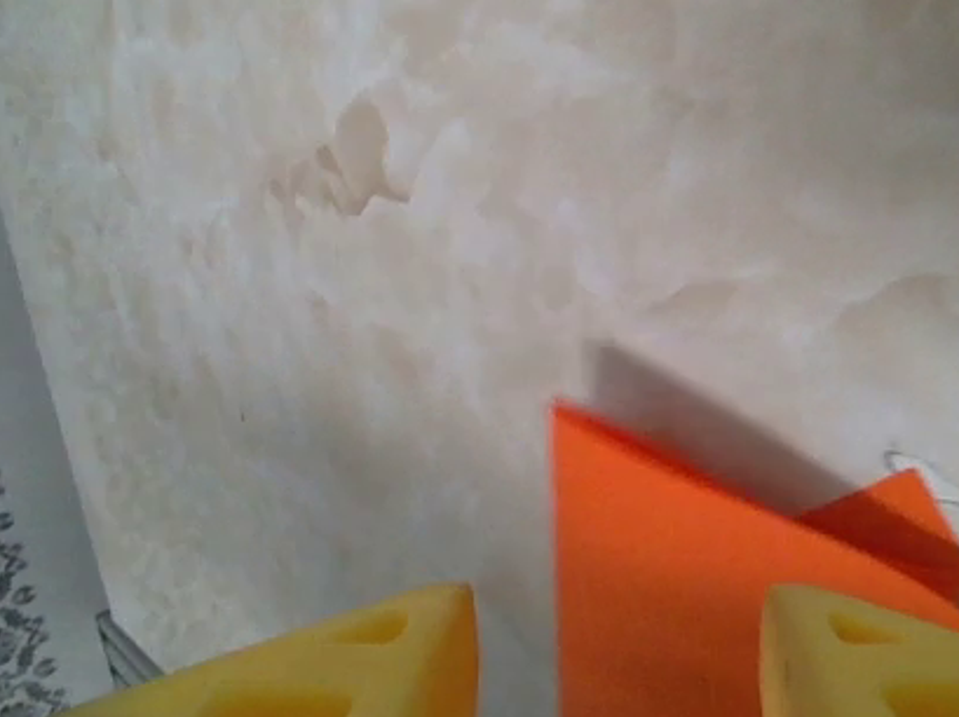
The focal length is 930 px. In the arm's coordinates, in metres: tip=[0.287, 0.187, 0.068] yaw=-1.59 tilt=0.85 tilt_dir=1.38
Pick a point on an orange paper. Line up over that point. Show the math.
Orange paper: at (669, 563)
Spot straight below the gripper: (925, 443)
Error right in the picture ~ -0.042 m
Error up in the picture ~ -0.039 m
Picture right, in the arm's axes = (cos(yaw), sin(yaw)) = (cos(-1.59), sin(-1.59)) = (-0.019, -1.000)
Picture up, in the arm's axes = (-sin(yaw), cos(yaw)) = (1.000, -0.019)
Move = error right * picture right + error up * picture up = -0.042 * (-0.019, -1.000) + (-0.039) * (1.000, -0.019) = (-0.038, 0.043) m
Target = tip + move = (0.287, 0.187) + (-0.038, 0.043) = (0.249, 0.230) m
Length of the move = sqrt((-0.038)**2 + 0.043**2) = 0.057 m
Lined up already (within 0.02 m)? 0.057 >= 0.02, so no
